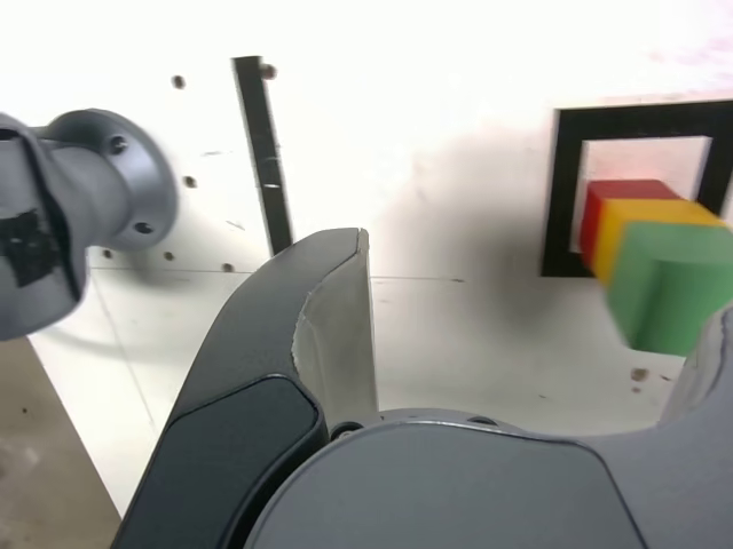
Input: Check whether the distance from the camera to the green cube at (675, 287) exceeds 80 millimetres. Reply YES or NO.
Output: YES.
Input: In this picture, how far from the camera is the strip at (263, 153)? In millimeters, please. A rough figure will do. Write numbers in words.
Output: Two hundred ninety-eight millimetres.
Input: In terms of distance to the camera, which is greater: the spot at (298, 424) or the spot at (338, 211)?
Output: The spot at (338, 211).
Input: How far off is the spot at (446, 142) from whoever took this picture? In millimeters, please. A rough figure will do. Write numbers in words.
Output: Two hundred seventy millimetres.
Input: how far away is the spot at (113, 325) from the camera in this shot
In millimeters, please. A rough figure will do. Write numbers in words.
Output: Four hundred six millimetres.
